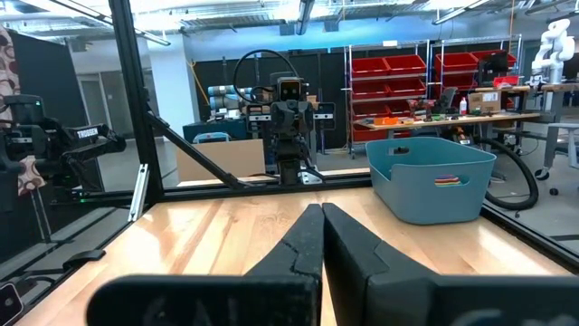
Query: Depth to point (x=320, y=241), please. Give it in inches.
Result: ~2.9 in
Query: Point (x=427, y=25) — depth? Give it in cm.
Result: ~486.4 cm
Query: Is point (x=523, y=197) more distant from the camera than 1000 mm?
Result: Yes
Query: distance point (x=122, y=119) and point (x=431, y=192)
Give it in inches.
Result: ~190.8 in
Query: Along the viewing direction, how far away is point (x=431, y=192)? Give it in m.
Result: ~0.508 m
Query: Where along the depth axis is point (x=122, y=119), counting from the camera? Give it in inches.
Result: ~173.2 in
